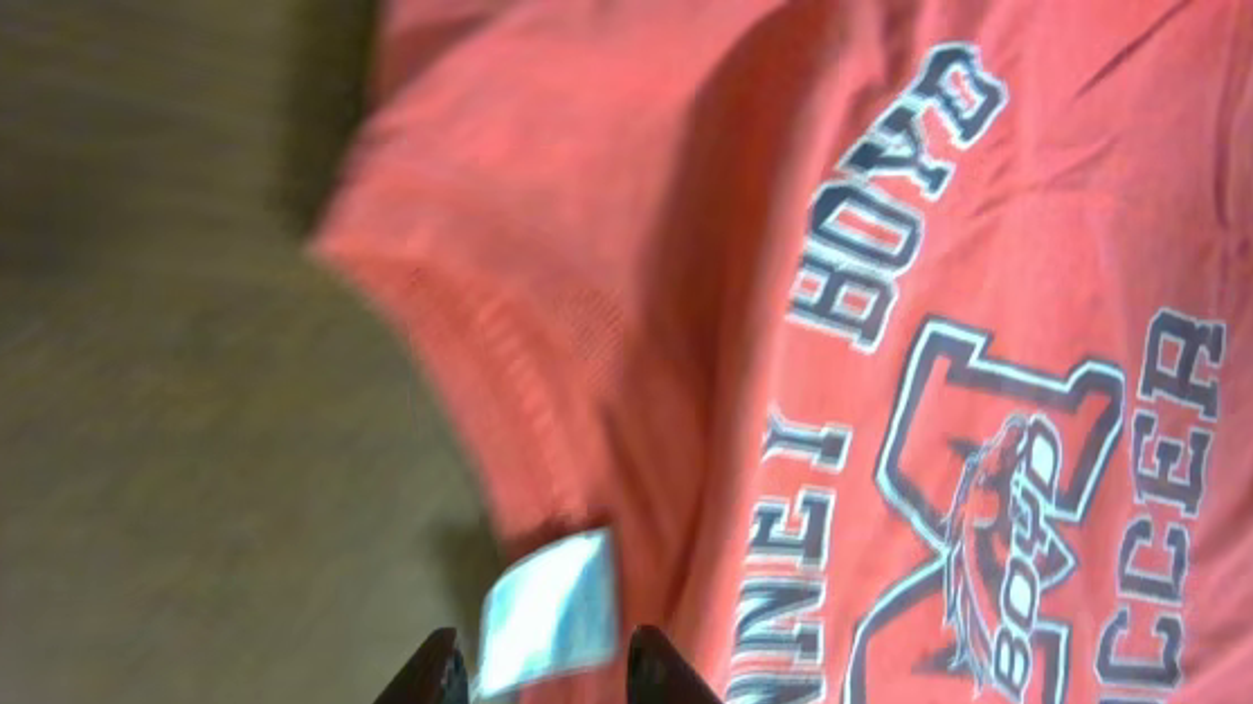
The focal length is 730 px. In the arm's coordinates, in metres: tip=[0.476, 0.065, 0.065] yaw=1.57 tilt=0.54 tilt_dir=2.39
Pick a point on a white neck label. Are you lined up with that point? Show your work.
White neck label: pixel (547, 608)
Where the gripper would land: (424, 533)
Gap right in the picture ≈ 0.027 m
Gap up in the picture ≈ -0.018 m
Picture right, in the arm's axes = (cos(yaw), sin(yaw)) = (cos(1.57), sin(1.57)) = (0.001, 1.000)
Picture up, in the arm's axes = (-sin(yaw), cos(yaw)) = (-1.000, 0.001)
Move = gap right × picture right + gap up × picture up = 0.027 × (0.001, 1.000) + (-0.018) × (-1.000, 0.001) = (0.018, 0.027) m
Target = tip + move = (0.476, 0.065) + (0.018, 0.027) = (0.494, 0.092) m
Distance to move = √(0.018² + 0.027²) = 0.032 m
Lined up (within 0.02 m)? 0.032 ≥ 0.02, so no
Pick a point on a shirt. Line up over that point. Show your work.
Shirt: pixel (687, 250)
Where the gripper would land: (424, 533)
Gap right in the picture ≈ 0.064 m
Gap up in the picture ≈ 0.065 m
Picture right, in the arm's axes = (cos(yaw), sin(yaw)) = (cos(1.57), sin(1.57)) = (0.001, 1.000)
Picture up, in the arm's axes = (-sin(yaw), cos(yaw)) = (-1.000, 0.001)
Move = gap right × picture right + gap up × picture up = 0.064 × (0.001, 1.000) + 0.065 × (-1.000, 0.001) = (-0.065, 0.064) m
Target = tip + move = (0.476, 0.065) + (-0.065, 0.064) = (0.411, 0.129) m
Distance to move = √((-0.065)² + 0.064²) = 0.091 m
Already lined up (within 0.02 m)? 0.091 ≥ 0.02, so no
